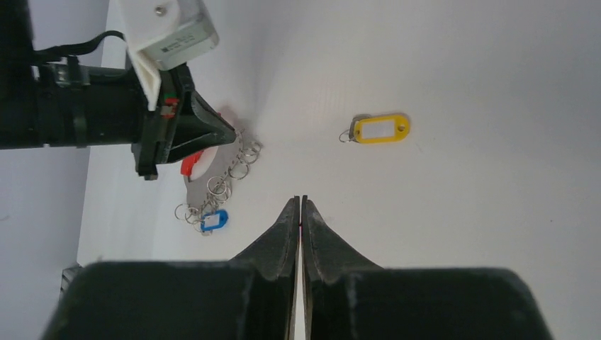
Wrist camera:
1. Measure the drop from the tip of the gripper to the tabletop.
Approx. 0.133 meters.
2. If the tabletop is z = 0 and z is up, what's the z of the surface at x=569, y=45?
Approx. 0.000 meters.
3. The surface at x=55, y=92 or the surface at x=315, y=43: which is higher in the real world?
The surface at x=55, y=92.
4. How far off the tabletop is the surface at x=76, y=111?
Approx. 0.184 meters.
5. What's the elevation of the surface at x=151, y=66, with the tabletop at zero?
Approx. 0.163 meters.
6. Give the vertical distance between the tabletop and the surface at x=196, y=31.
Approx. 0.155 meters.
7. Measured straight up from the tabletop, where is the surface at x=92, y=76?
Approx. 0.176 meters.
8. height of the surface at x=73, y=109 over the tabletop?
Approx. 0.185 meters.
